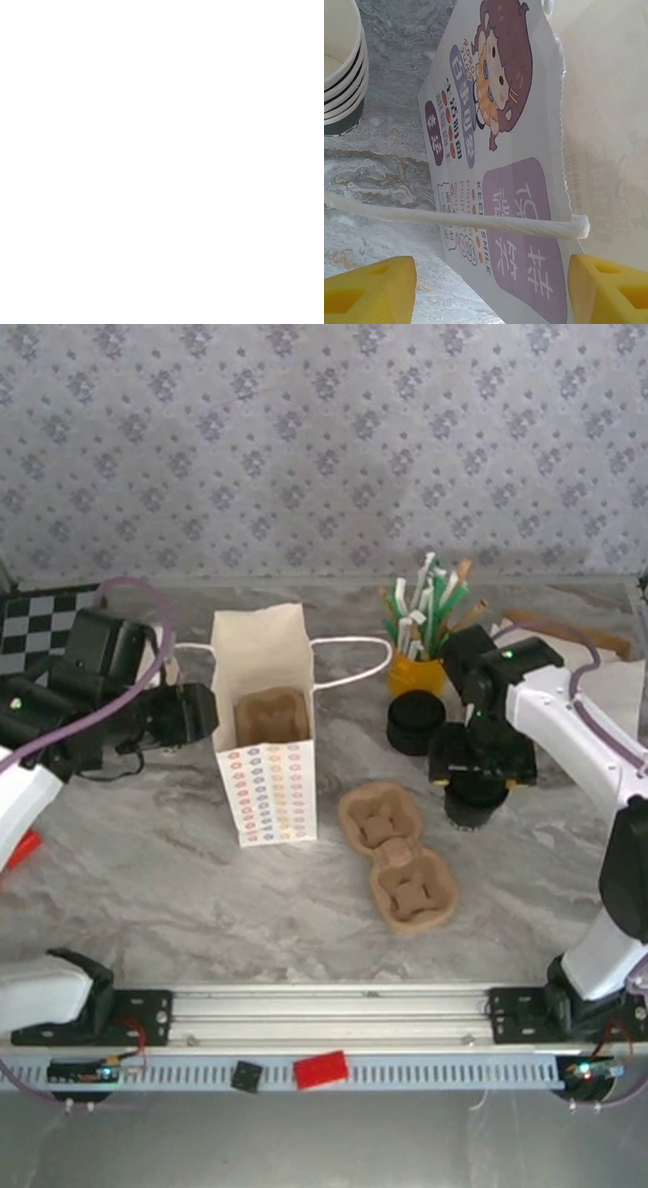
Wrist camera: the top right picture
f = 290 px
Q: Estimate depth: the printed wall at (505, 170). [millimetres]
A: 142
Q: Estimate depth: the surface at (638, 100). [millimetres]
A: 205
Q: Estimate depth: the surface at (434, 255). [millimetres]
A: 340
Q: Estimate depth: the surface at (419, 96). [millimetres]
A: 351
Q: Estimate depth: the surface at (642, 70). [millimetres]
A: 199
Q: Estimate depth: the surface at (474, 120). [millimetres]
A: 178
